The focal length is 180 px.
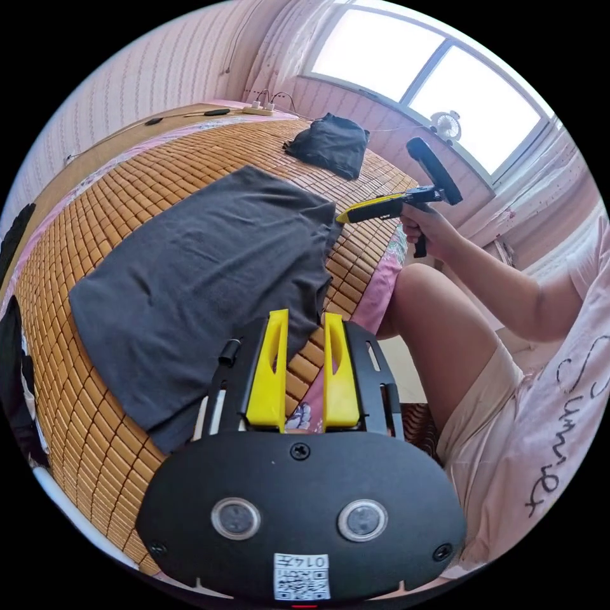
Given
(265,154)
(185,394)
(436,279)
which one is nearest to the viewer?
(185,394)

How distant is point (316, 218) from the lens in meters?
0.38

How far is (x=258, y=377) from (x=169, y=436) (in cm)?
22.0

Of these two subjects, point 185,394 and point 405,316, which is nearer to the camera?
point 185,394

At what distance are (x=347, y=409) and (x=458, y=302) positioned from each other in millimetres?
403

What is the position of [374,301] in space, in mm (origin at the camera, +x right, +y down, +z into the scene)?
(133, -19, 348)

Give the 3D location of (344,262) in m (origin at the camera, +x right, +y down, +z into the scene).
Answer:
(0.071, -0.098, 0.353)

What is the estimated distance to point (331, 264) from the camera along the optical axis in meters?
0.34

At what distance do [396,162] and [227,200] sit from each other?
1.86 meters

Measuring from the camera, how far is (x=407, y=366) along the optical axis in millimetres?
1196

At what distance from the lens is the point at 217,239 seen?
28.1 centimetres

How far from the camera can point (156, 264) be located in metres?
0.23

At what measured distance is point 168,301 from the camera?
217mm

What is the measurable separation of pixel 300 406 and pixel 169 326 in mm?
216

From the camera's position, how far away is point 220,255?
10.70 inches

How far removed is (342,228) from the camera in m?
0.39

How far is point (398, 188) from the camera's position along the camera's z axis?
0.69 metres

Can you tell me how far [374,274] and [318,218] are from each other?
0.587 ft

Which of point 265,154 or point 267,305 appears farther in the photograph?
point 265,154

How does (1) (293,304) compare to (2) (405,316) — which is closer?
(1) (293,304)

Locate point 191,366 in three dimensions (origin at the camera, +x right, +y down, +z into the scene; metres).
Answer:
(-0.155, 0.073, 0.199)

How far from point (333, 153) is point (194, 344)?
2.391 feet

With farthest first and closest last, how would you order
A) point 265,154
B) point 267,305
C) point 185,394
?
point 265,154
point 267,305
point 185,394
